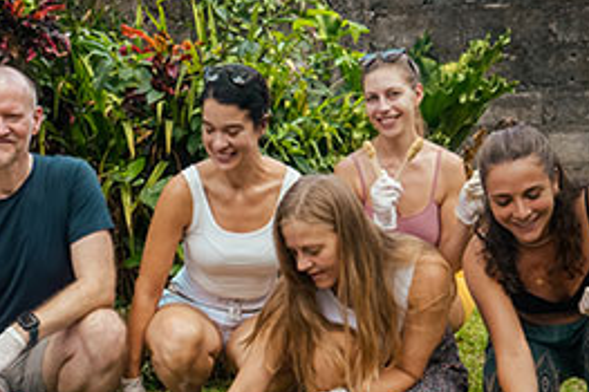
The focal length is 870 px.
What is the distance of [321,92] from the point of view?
16.9 feet

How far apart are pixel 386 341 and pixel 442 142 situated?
2.68 metres

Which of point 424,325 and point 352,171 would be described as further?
point 352,171

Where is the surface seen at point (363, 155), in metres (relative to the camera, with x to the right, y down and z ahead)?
(0.29, -0.17, 3.75)

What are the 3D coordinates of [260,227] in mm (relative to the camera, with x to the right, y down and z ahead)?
(-133, 124, 3388)

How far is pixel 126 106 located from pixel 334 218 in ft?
7.67

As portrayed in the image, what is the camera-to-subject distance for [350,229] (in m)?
2.70

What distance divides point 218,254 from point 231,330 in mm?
315

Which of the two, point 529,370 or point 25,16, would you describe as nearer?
point 529,370

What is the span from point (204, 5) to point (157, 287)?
246cm

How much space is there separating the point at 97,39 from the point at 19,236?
2081 mm

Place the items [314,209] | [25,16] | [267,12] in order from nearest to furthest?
[314,209], [25,16], [267,12]

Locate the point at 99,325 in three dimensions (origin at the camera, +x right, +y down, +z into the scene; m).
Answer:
(-0.72, 0.48, 3.17)

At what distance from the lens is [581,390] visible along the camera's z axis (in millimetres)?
4175

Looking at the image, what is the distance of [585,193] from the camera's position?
289cm

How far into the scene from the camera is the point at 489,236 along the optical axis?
292 centimetres

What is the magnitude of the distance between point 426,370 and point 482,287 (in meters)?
0.35

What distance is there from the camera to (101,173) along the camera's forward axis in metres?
4.59

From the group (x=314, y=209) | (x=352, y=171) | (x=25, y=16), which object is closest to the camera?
(x=314, y=209)

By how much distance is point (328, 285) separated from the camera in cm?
275

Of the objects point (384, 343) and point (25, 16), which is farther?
point (25, 16)

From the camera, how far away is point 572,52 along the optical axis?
261 inches

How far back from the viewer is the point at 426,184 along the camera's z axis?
3597 millimetres
